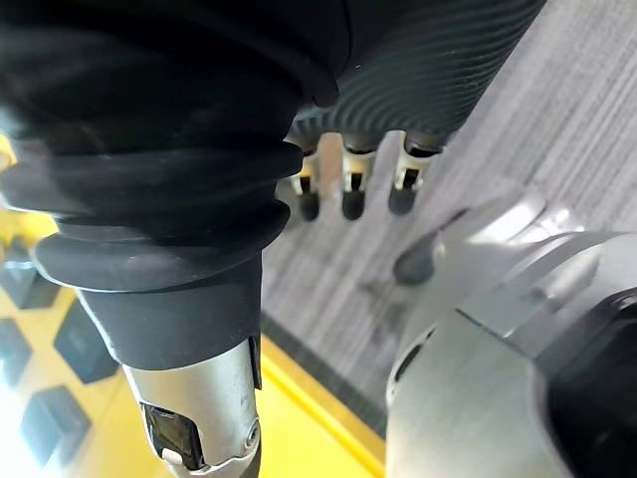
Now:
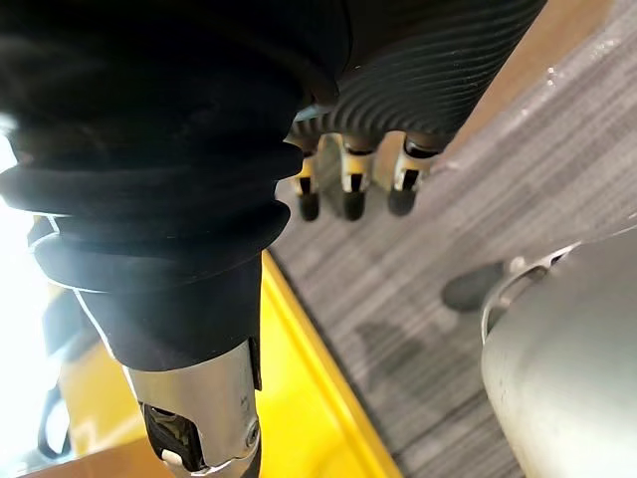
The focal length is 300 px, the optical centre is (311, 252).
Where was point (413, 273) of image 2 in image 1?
[363, 263]
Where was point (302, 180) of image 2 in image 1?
on the gripper
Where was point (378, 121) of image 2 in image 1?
on the gripper
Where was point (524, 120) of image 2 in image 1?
hidden
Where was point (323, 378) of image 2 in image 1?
[307, 402]
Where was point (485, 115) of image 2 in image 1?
hidden
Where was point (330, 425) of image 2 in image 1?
[327, 441]
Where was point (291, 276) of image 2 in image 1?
hidden
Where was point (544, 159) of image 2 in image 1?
hidden
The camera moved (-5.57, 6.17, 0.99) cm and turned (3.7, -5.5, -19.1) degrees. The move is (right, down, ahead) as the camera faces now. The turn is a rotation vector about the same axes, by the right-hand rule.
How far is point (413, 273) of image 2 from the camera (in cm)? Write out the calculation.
Match in image 1: (363, 263)
Lens distortion: small
Corrected for the turn = (363, 263) rotated by (-3.7, 5.5, 19.1) degrees = (383, 304)
Parallax in y = 304 - 273 = 31 px
Pixels from centre = 304 - 252 = 52 px
Depth = (focal length * move down - pixels from centre * move ahead) / parallax = (300 * 6.17 - 52 * 0.99) / 31 = (1851 - 51.48) / 31 = 1799.52 / 31 = 58.0 cm
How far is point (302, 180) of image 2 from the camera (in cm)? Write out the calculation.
Match in image 1: it moves with the camera, so can't triangulate
Depth ≈ 18.8 cm
